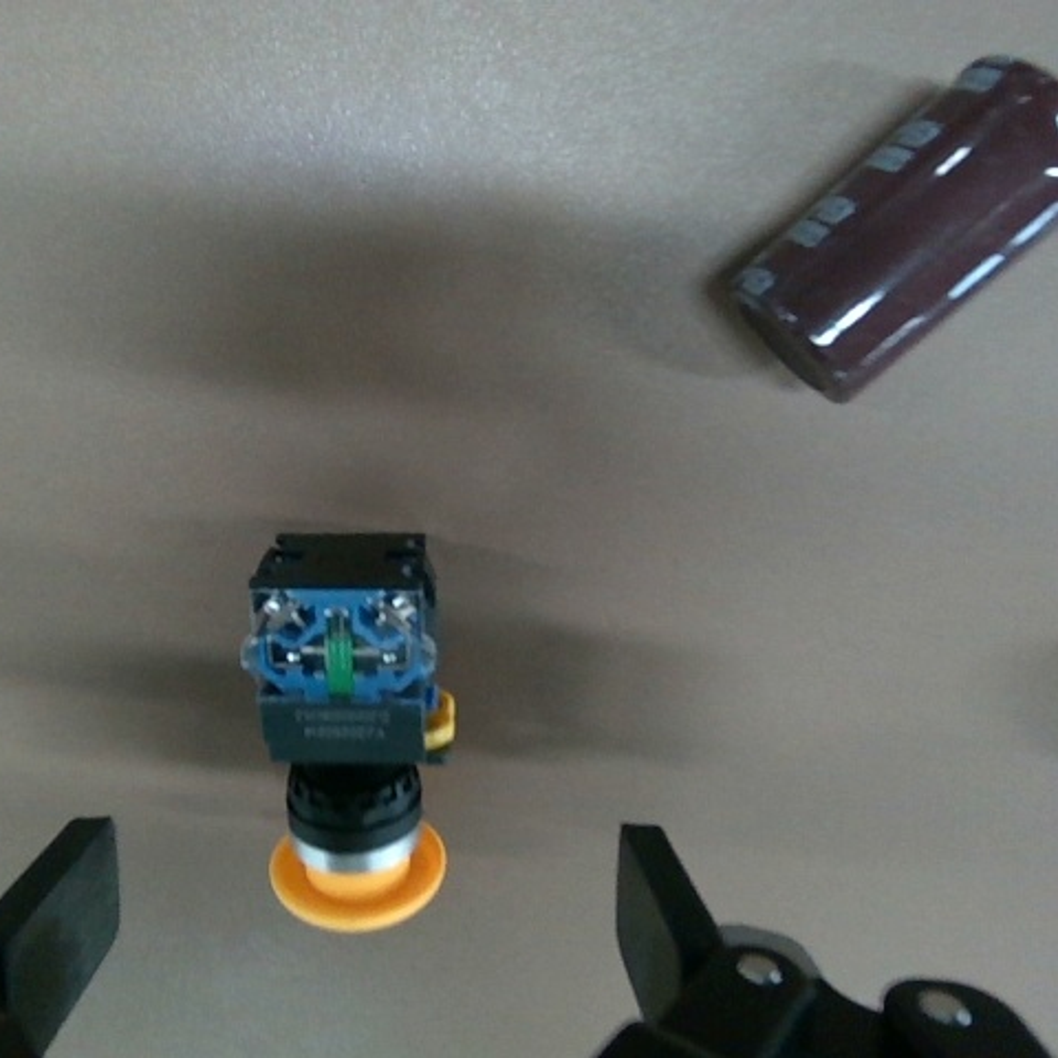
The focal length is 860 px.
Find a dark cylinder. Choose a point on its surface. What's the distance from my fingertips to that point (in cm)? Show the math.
Where the fingertips would meet: at (374, 843), depth ≈ 16.4 cm
Dark cylinder: at (922, 228), depth ≈ 13.5 cm
Ahead = object depth − fingertip depth = 13.5 − 16.4 = -2.9 cm
Right of the fingertips ≈ 8.9 cm
Down from the fingertips ≈ -10.8 cm
Total distance = √(ahead² + right² + down²) = √((-2.9)² + 8.9² + (-10.8)²) = 14.3 cm
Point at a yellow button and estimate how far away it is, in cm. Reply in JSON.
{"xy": [351, 710], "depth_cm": 16.4}
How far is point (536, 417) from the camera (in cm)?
17.1
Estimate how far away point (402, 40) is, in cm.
14.7
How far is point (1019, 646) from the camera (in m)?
0.190
